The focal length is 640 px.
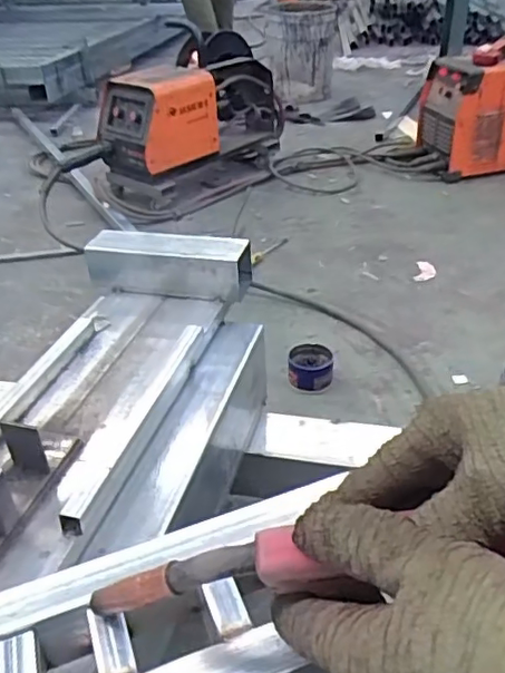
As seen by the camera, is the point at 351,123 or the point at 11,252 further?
the point at 351,123

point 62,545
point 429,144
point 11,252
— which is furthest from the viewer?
point 429,144

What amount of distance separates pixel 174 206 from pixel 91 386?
1.016m

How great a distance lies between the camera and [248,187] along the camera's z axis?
172.6 cm

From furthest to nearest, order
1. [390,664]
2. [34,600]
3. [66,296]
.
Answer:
[66,296], [34,600], [390,664]

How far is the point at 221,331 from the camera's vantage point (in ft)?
2.499

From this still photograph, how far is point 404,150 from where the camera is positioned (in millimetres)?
1928

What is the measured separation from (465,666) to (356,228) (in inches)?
55.28

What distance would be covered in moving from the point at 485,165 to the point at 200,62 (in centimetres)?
84.1

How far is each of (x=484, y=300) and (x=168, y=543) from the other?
105.1cm

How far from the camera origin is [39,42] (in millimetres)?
2457

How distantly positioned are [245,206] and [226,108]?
0.313m

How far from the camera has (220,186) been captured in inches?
67.62

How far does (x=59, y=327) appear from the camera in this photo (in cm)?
125.7

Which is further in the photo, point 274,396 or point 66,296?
point 66,296

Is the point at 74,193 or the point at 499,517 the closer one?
the point at 499,517

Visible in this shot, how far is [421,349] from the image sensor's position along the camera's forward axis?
1173 millimetres

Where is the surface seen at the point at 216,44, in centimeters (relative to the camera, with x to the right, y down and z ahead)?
(-9.6, -78.8, 168.6)

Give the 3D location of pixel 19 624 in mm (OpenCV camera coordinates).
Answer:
(-134, 166, 374)

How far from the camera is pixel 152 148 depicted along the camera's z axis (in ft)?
5.035

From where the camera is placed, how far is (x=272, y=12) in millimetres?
2175

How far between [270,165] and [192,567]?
1.636 m

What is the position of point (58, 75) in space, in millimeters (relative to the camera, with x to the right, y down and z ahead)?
(-680, -916, 2194)
